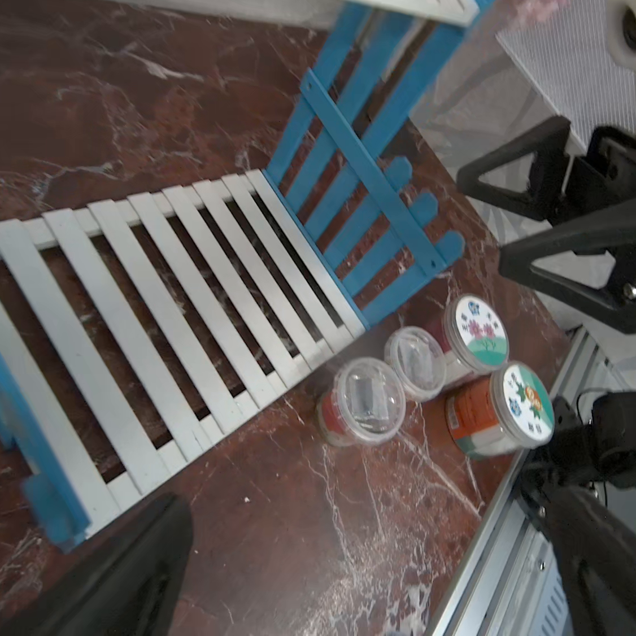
Question: longest dimension the jar at [502, 408]
(in millimetres) Number only.
Answer: 114

